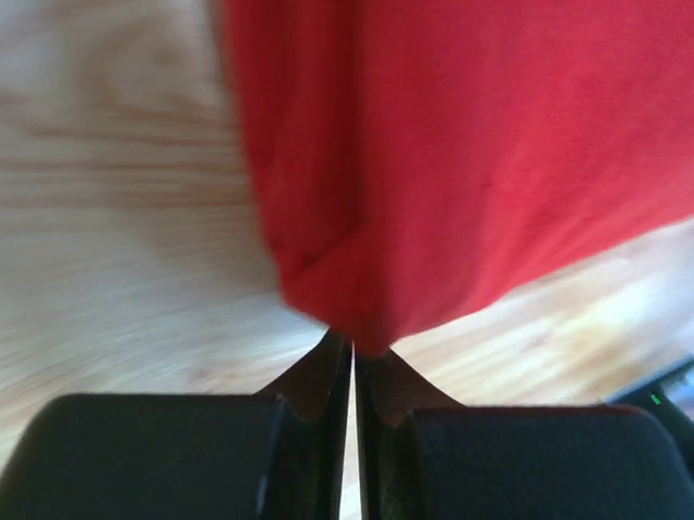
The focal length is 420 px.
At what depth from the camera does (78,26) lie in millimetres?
68

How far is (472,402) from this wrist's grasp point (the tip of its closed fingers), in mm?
158

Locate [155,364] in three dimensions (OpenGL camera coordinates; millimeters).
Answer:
(-59, -30, -125)

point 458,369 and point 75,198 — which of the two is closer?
point 75,198

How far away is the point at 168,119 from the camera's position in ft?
0.272

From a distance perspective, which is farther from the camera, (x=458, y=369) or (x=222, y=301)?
(x=458, y=369)

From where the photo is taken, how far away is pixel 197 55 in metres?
0.078

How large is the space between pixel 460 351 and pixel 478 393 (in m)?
0.069

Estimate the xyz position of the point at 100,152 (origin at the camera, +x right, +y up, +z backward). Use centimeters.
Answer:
(-4.9, 2.2, -8.1)

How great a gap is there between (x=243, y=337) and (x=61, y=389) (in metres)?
0.051

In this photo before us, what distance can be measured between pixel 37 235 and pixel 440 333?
0.151 metres

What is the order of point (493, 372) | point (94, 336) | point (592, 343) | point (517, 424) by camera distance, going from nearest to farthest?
point (517, 424), point (94, 336), point (493, 372), point (592, 343)

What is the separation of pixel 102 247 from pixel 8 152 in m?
0.026

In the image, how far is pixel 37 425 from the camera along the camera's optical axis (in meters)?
0.033

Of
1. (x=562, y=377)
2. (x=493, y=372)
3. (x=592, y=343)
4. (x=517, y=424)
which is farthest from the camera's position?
(x=562, y=377)

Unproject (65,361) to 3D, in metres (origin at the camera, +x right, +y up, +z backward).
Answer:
(-0.076, -0.026, -0.110)

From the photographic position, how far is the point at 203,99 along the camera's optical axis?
83 millimetres

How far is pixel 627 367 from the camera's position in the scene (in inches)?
15.65

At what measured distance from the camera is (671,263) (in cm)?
26.4

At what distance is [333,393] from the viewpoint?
8.0cm

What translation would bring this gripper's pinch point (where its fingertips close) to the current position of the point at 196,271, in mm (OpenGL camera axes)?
(-40, 18, 39)

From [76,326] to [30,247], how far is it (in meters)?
0.026

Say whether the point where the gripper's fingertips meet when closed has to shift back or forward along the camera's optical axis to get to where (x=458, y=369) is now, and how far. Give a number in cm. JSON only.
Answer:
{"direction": "forward", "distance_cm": 7.6}

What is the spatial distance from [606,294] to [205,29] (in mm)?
255

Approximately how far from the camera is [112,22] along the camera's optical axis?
0.228 ft

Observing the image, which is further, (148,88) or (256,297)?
(256,297)

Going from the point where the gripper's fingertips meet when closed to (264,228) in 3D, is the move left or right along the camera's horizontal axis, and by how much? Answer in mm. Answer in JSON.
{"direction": "left", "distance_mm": 22}
